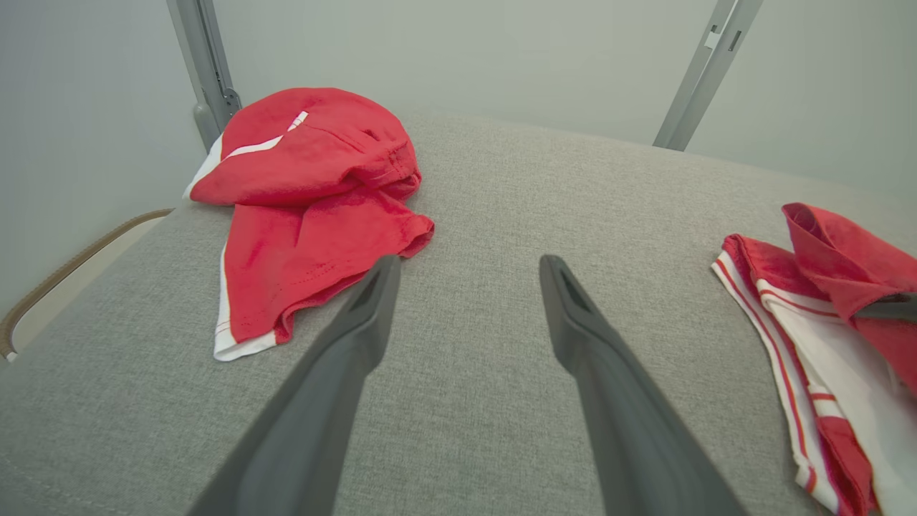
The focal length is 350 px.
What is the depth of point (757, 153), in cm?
73.9
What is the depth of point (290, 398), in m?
0.06
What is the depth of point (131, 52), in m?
0.52
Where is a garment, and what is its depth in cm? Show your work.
Location: (310, 163)
Opposite edges: (230, 232), (419, 183)
Size in pixels = √((419 − 230)² + (232 − 183)²) = 195 px
True size ≈ 13.7 cm
Distance = focal length × true size / size in pixels = 350 × 13.7 / 195 = 24.6 cm
